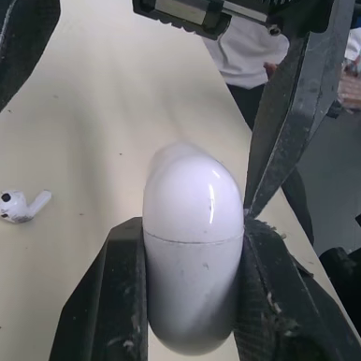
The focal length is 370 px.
Q: Give me the width of the held case @ [192, 255], please.
Options: 3.1 cm | 1.9 cm
A: 1.9 cm
Q: What is the length of the held case @ [192, 255] at its widest or tallest, whichever is longer?
Options: 4.4 cm | 2.9 cm | 1.9 cm
A: 4.4 cm
Q: Range to the held case @ [192, 255]?
Options: 6.8 cm | 3.3 cm | 14.4 cm | 30.2 cm
A: 6.8 cm
